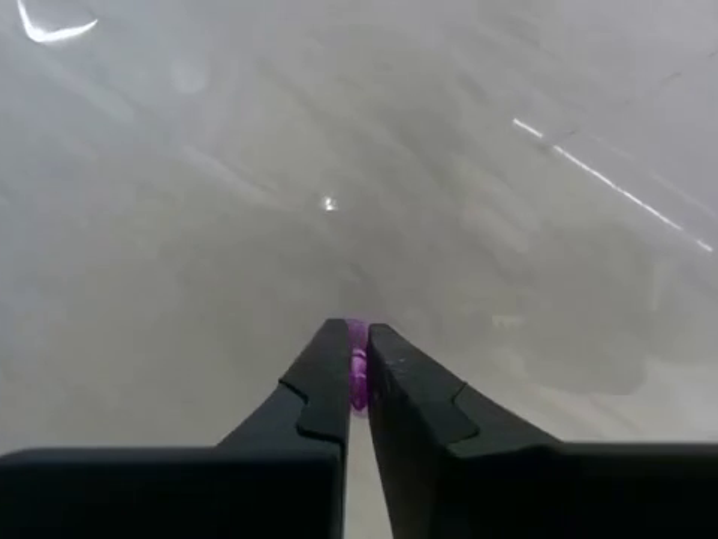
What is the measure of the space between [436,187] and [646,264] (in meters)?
0.048

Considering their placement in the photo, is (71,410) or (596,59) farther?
(71,410)

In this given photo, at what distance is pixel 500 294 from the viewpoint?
4.41 inches

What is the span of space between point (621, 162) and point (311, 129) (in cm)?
6.6

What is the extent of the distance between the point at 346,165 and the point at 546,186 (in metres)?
0.043

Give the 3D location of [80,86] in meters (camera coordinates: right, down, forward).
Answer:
(-0.064, -0.042, 0.107)

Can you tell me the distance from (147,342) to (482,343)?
8.1cm

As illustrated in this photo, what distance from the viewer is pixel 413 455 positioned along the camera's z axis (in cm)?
7.4

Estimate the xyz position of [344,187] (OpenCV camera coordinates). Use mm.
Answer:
(-3, -18, 109)

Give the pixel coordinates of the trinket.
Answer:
(356, 369)

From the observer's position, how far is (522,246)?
11.0 cm

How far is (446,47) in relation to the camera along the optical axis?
103 millimetres

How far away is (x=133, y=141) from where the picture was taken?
0.357ft

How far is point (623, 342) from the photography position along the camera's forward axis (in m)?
0.113

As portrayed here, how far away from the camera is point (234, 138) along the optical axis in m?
0.108

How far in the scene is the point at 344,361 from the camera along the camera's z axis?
0.279 feet
